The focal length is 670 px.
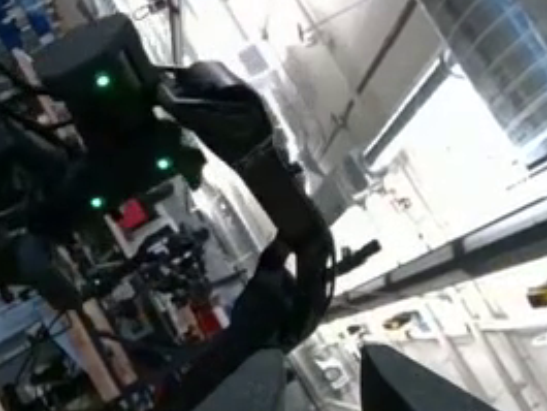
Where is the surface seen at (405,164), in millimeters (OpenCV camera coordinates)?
(654, -200, 3391)

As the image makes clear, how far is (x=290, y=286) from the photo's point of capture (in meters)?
0.679

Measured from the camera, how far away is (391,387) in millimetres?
85

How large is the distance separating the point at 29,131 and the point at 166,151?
0.327ft

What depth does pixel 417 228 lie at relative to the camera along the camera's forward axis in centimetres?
339.9

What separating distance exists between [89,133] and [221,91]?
104mm

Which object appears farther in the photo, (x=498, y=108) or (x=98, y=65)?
(x=498, y=108)

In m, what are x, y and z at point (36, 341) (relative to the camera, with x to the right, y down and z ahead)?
(-0.802, 0.459, 2.196)

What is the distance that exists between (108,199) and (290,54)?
11.761 feet

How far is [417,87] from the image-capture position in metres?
3.021

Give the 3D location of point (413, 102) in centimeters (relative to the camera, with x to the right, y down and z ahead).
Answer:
(63.2, -46.3, 310.3)

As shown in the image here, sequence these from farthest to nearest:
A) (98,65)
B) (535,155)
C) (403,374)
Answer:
(535,155)
(98,65)
(403,374)

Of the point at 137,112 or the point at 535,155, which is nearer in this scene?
the point at 137,112

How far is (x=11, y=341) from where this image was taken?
7.088ft

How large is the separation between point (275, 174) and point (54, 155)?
189mm

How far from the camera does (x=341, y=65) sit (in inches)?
142.34

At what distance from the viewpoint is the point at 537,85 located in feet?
7.140

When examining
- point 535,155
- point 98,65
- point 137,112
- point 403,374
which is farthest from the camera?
point 535,155

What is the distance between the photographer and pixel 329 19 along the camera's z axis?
351.9 cm

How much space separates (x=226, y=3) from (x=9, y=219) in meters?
3.806

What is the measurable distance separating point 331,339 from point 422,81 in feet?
4.750

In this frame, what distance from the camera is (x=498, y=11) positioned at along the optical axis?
7.178 ft

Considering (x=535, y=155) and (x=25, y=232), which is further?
(x=535, y=155)
